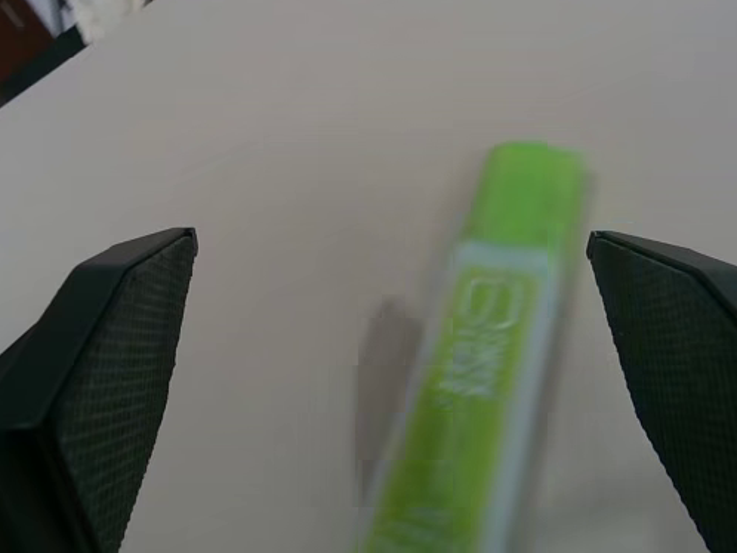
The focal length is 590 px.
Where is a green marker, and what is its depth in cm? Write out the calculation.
Location: (484, 357)
Opposite edges: (423, 342), (544, 373)
Size in the image = √((544 − 423)² + (373 − 342)²) = 125 px
Actual size ≈ 2.7 cm
Distance from the camera = focal length × actual size / size in the image = 590 × 2.7 / 125 = 12.7 cm
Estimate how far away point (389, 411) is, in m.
0.14
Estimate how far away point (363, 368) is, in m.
0.14
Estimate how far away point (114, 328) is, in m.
0.07
